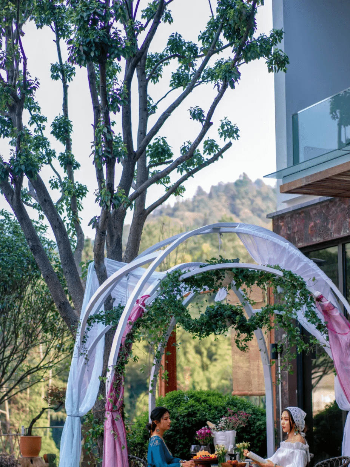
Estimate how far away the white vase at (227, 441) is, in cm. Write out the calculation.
Endpoints: (213, 441), (235, 441)
Actual size: about 25.7 cm
Size in pixels = 235 - 213 = 22 px
Focal length: about 670 px
Distance = focal length * actual size / size in pixels = 670 * 25.7 / 22 = 782.7 cm
